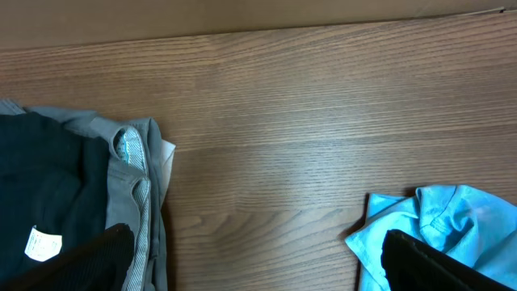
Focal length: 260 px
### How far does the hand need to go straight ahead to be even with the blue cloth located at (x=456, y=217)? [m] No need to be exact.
Roughly 0.17 m ahead of the tips.

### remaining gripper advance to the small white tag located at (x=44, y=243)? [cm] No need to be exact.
11 cm ahead.

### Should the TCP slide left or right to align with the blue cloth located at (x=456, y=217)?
Confirmed: right.

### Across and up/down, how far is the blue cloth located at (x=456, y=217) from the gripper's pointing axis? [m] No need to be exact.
It's 0.24 m right and 0.14 m down in the gripper's frame.

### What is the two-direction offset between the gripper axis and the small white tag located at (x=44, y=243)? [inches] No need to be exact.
Move 8 in left and 5 in down.

